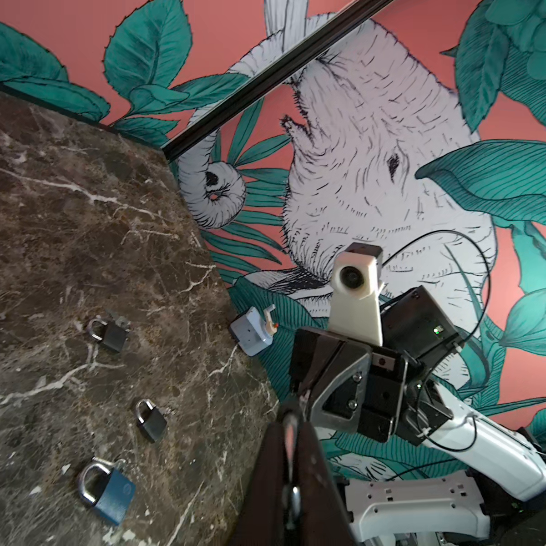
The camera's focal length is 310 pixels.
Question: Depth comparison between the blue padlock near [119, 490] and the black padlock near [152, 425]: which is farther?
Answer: Ranking the blue padlock near [119, 490] and the black padlock near [152, 425] by depth, the farther comes out as the black padlock.

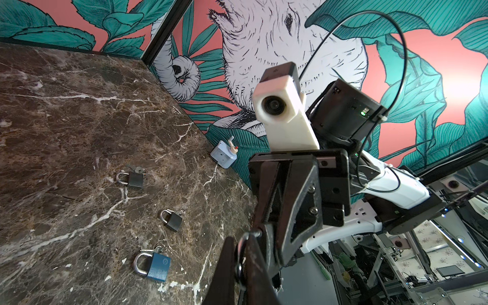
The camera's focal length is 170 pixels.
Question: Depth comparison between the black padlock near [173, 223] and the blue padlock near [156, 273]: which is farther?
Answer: Ranking the black padlock near [173, 223] and the blue padlock near [156, 273] by depth, the farther comes out as the black padlock.

